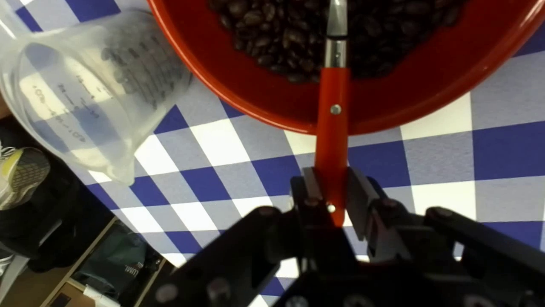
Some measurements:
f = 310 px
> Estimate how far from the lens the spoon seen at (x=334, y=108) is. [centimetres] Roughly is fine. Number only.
15
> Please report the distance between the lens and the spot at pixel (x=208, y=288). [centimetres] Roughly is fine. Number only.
9
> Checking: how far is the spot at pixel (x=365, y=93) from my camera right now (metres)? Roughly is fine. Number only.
0.17
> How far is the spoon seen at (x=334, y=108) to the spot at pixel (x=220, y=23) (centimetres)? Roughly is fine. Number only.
9
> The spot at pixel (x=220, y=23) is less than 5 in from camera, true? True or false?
False.
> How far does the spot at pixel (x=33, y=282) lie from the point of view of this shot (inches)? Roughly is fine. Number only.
56
